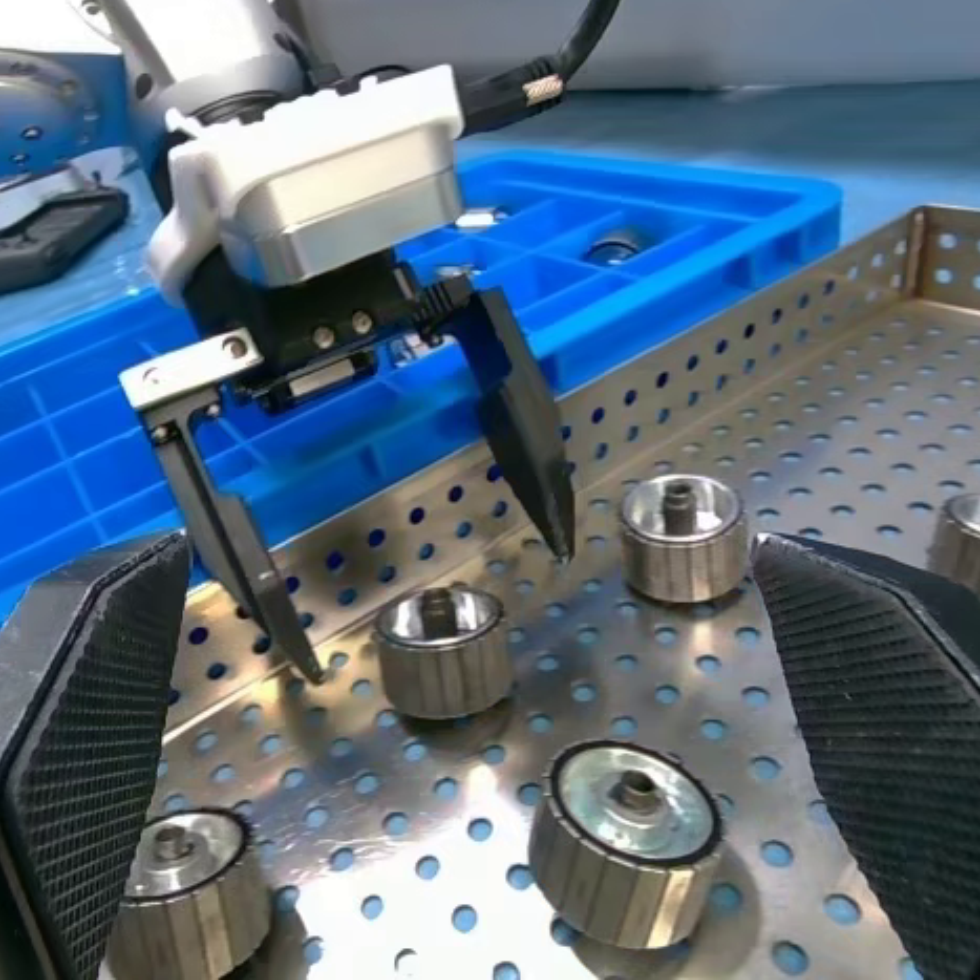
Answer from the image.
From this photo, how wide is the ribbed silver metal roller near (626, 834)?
3.2 cm

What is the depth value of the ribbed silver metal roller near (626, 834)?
14.8 cm

